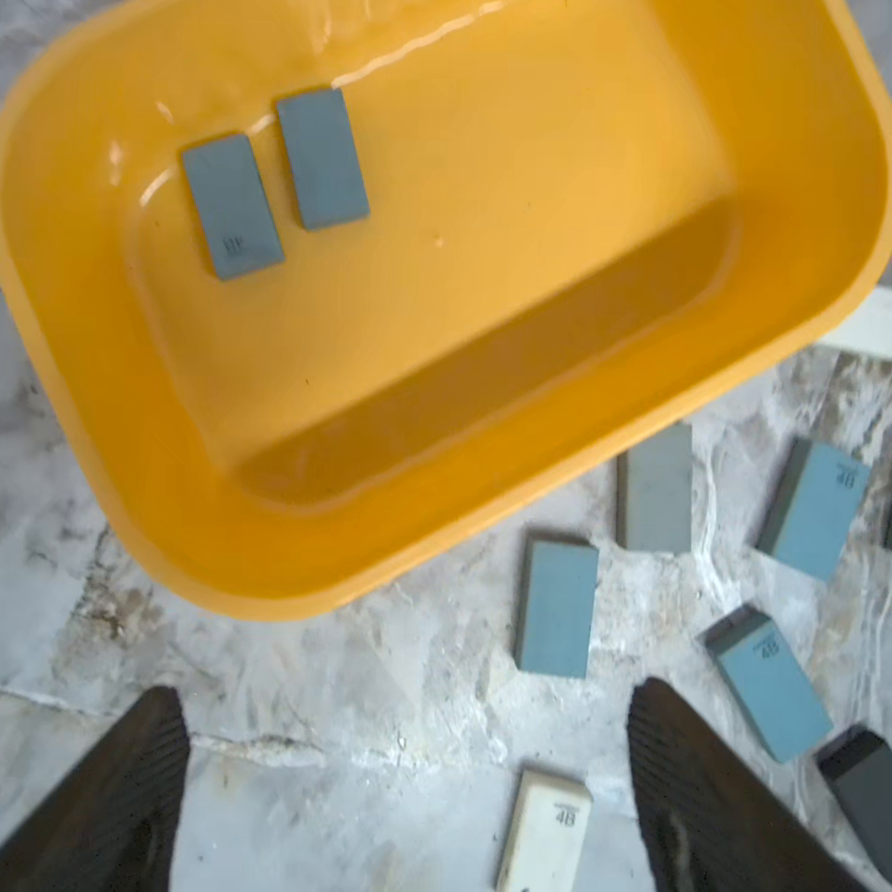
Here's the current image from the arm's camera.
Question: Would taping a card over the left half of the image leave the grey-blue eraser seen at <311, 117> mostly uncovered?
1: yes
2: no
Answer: 2

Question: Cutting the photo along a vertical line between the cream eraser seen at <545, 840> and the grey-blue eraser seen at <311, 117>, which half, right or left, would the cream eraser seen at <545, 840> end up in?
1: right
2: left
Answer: 1

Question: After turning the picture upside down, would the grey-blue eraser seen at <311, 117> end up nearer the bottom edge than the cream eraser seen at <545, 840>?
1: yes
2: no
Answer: 1

